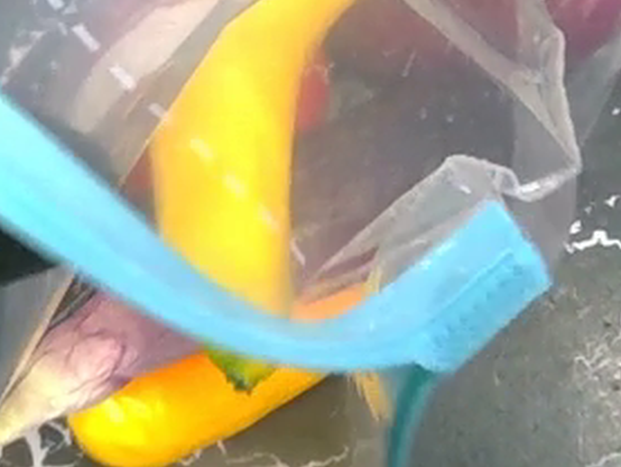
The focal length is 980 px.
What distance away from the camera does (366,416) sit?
1.085 feet

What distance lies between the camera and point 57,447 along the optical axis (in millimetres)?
341

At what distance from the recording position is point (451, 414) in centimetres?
32.7

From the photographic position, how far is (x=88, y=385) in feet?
0.819

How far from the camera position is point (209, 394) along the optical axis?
0.911ft

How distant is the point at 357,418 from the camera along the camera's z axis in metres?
0.330

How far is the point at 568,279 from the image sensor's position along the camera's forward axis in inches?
12.97

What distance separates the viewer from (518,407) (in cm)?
32.4
